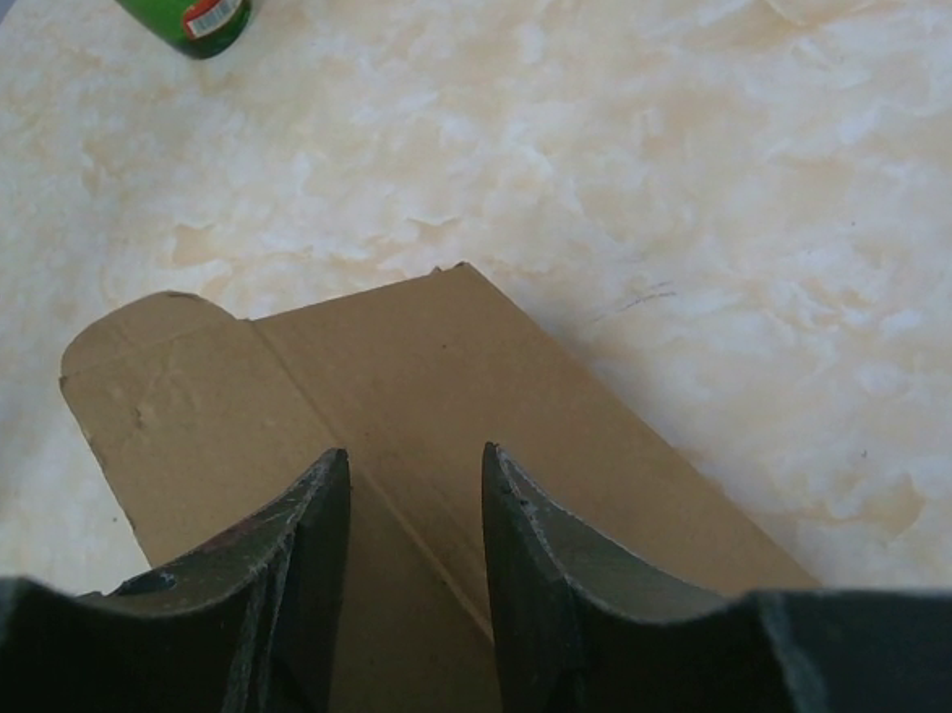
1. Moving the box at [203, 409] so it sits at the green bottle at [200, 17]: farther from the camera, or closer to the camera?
farther
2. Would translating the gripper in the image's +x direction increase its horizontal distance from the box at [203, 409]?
yes
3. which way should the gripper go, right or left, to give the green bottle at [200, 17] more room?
right
